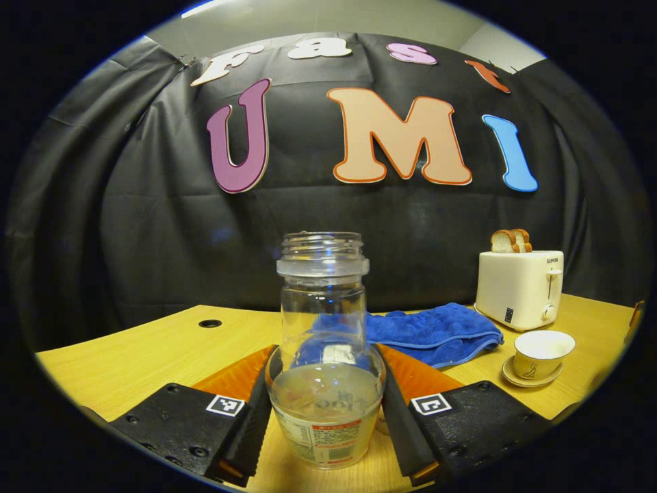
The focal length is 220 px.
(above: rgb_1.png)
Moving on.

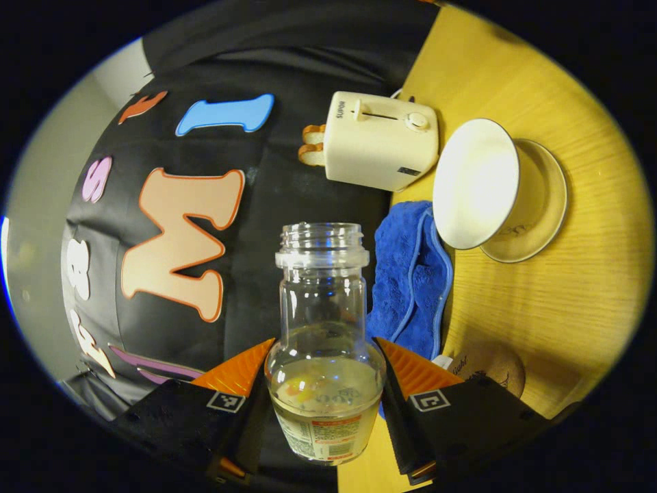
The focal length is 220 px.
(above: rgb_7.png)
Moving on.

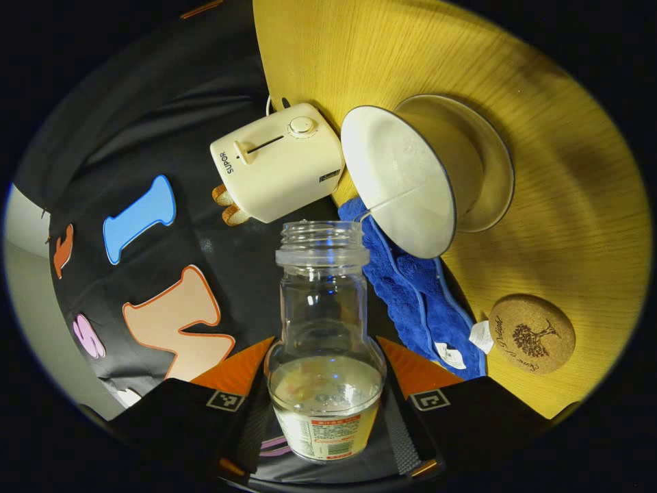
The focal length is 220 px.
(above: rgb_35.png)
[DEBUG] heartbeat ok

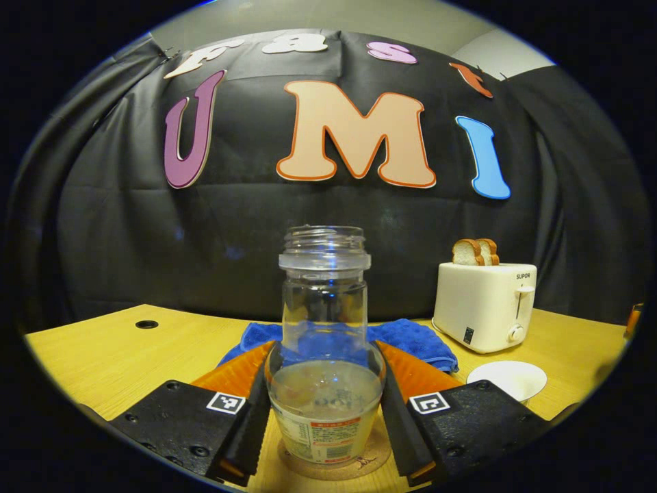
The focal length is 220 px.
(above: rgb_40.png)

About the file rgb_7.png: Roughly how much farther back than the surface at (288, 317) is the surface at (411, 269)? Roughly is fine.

133 millimeters

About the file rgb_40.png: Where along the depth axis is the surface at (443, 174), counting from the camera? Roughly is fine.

449 millimeters

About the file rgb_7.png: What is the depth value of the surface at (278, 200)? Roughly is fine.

462 millimeters

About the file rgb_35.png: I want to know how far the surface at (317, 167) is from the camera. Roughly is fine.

238 millimeters

